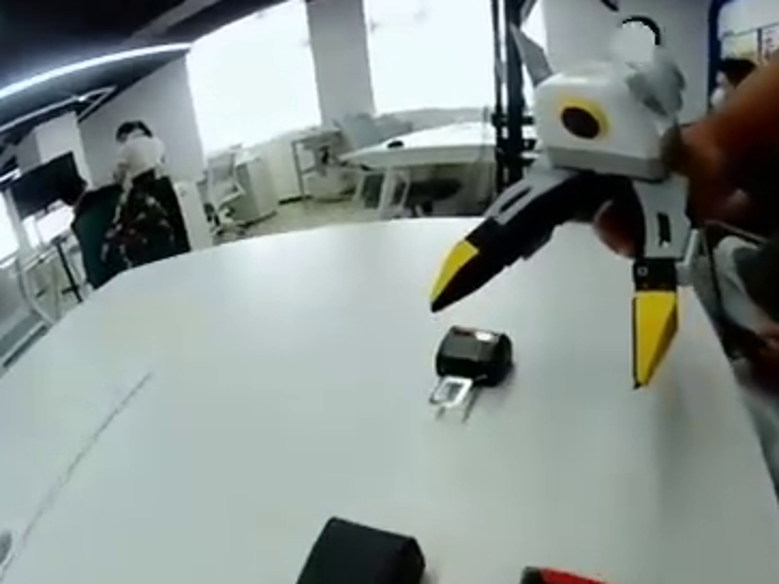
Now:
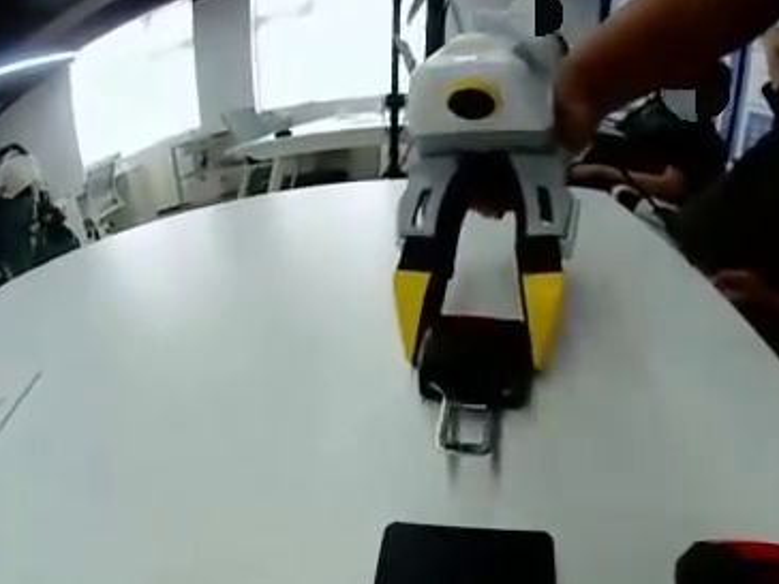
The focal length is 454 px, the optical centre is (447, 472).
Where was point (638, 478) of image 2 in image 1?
[543, 511]
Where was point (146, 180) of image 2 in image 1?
[267, 171]
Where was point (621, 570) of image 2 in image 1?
[497, 573]
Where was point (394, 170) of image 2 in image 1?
[501, 188]
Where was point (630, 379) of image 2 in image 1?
[579, 432]
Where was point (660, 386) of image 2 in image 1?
[604, 439]
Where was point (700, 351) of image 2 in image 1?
[665, 410]
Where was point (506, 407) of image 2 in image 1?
moved
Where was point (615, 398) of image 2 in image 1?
[556, 447]
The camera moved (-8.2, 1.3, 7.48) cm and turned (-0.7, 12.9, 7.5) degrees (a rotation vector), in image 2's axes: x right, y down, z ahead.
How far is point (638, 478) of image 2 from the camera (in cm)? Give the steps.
In image 1: (543, 511)
Lens distortion: too large to triangulate
Estimated depth ≈ 18.0 cm
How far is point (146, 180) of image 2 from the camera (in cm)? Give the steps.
In image 1: (267, 171)
Lens distortion: too large to triangulate
Estimated depth ≈ 287.3 cm
